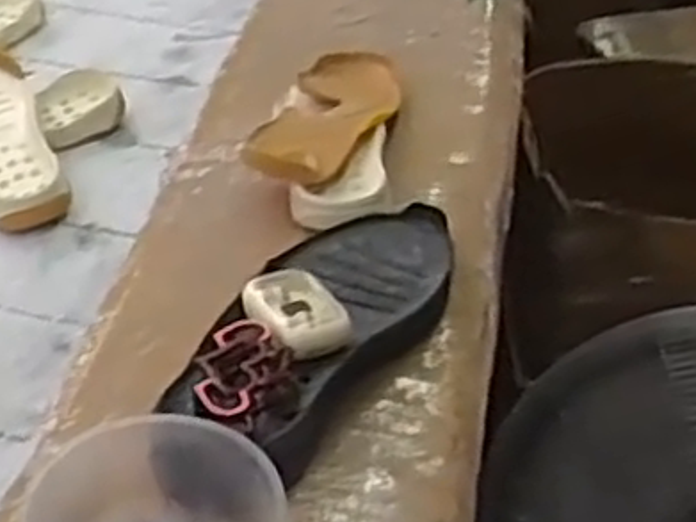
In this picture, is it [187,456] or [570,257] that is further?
[570,257]

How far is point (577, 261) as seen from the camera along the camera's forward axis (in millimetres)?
1328

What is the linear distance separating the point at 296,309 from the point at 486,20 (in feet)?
1.911

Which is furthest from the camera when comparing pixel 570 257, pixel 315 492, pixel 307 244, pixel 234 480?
pixel 570 257

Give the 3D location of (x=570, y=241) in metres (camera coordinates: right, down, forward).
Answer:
(0.247, -0.022, 1.323)

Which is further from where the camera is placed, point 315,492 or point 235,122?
point 235,122

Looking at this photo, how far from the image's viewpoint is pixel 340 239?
86.9 centimetres

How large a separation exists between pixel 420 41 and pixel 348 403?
55.1 centimetres

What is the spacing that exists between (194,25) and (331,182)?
422mm

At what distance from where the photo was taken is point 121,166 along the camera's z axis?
1.050 m

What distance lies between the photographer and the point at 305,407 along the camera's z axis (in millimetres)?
701

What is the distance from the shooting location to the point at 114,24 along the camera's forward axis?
1.297 meters

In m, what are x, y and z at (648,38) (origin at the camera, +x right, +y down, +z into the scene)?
(0.490, -0.367, 1.966)

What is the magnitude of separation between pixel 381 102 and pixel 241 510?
48.2 centimetres

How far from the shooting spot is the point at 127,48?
49.02 inches

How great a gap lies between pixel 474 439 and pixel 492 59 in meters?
0.531

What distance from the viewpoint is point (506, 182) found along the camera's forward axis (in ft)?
3.221

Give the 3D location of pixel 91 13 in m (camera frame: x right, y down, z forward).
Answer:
(-0.303, -0.295, 1.323)

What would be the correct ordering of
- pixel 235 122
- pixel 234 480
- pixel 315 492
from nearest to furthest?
pixel 234 480 < pixel 315 492 < pixel 235 122

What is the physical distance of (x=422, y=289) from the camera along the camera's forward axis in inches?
32.56

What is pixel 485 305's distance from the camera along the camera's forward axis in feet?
2.796

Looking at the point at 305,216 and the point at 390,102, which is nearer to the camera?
the point at 305,216

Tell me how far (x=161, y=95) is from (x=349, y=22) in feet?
0.691
